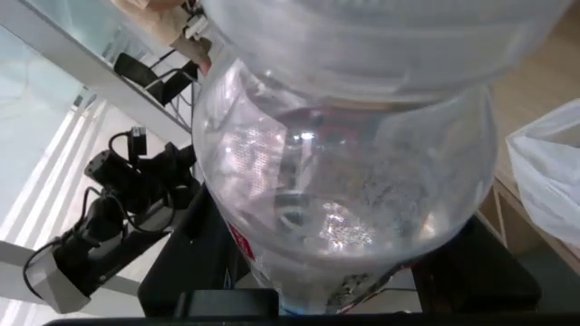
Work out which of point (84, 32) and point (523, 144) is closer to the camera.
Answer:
Point (523, 144) is nearer.
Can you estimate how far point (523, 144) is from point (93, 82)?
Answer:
That's roughly 218 cm.
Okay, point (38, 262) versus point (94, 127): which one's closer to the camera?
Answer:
Should be point (38, 262).
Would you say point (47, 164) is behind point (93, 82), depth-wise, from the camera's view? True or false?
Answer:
False
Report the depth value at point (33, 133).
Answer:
Looks like 151 cm.
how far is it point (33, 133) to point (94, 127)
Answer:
My estimate is 33 cm.
